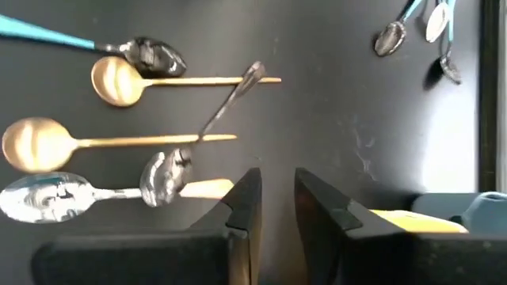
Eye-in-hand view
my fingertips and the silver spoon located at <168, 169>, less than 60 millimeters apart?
no
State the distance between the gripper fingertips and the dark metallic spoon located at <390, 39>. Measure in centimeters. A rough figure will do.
33
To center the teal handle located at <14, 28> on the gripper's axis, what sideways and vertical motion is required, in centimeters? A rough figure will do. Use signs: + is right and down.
[-19, -7]
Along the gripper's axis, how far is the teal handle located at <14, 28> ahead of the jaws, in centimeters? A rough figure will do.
11
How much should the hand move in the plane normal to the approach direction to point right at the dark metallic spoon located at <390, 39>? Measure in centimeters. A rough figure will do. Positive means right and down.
[17, -6]
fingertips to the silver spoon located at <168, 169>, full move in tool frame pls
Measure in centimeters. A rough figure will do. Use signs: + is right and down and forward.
[-8, 4, 10]
